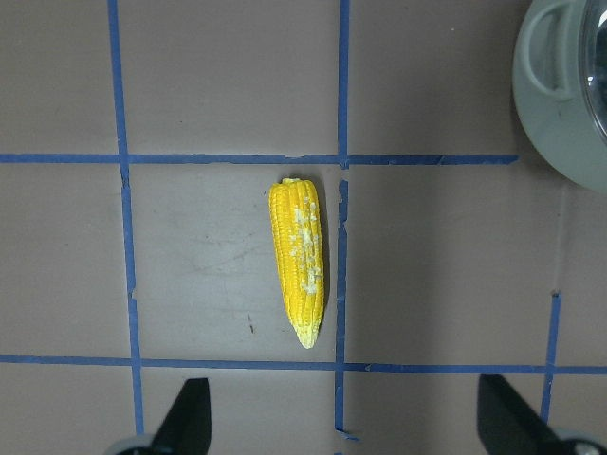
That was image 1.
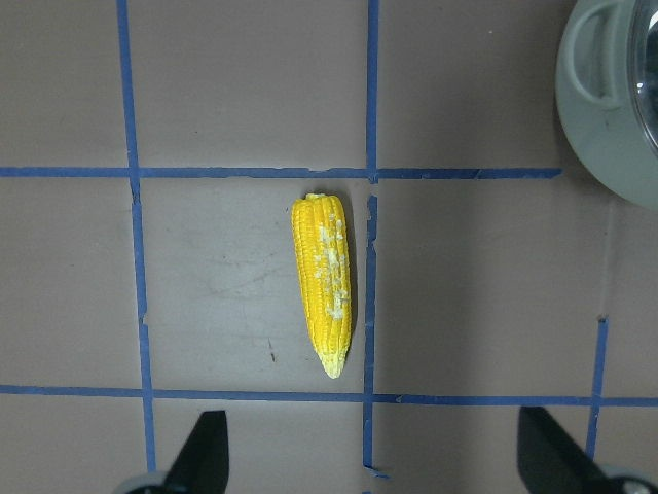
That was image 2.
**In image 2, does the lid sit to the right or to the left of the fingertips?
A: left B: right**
B

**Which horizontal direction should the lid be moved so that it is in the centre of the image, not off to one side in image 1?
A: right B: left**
B

